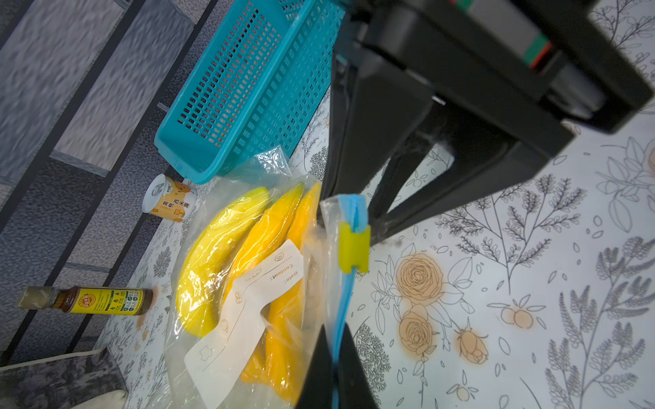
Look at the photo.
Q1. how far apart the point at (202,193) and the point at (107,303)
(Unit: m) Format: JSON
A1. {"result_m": 0.219}

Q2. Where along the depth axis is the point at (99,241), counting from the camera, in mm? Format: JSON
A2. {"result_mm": 486}

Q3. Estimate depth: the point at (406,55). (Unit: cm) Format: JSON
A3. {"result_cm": 5.2}

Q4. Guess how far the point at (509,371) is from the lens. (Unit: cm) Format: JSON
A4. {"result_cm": 15.2}

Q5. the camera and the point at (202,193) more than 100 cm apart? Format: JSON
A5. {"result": false}

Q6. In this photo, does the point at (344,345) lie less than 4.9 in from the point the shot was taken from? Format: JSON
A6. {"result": true}

